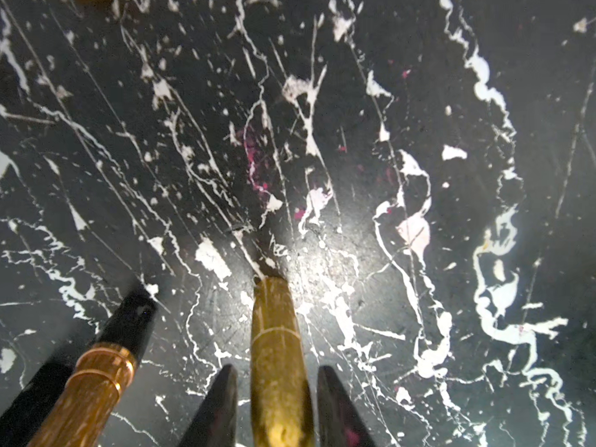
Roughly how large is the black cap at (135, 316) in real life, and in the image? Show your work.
Real size ≈ 2.5 cm
Edge pixels: (121, 345), (148, 293)
Apparent size = √((148 - 121)² + (345 - 293)²) = 59 px
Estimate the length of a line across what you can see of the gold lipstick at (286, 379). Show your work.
Real size ≈ 1.8 cm
Edge pixels: (251, 383), (306, 378)
Apparent size = √((306 - 251)² + (383 - 378)²) = 55 px
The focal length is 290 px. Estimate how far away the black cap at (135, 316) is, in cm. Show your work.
Depth = focal length × real size / apparent size = 290 × 2.5 / 59 = 12.3 cm
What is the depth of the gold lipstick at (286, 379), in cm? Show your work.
Depth = focal length × real size / apparent size = 290 × 1.8 / 55 = 9.5 cm
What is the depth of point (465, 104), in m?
0.114
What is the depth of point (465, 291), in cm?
14.3
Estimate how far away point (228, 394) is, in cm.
8.1
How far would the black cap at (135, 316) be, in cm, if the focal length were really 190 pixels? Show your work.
Depth = focal length × real size / apparent size = 190 × 2.5 / 59 = 8.1 cm
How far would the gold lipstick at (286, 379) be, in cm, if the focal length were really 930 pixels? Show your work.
Depth = focal length × real size / apparent size = 930 × 1.8 / 55 = 30.4 cm
